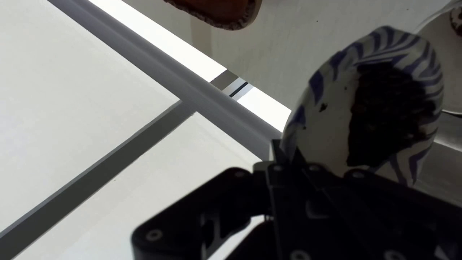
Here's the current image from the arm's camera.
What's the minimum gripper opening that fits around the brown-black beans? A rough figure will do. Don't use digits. five centimetres
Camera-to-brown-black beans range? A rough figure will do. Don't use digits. eighteen centimetres
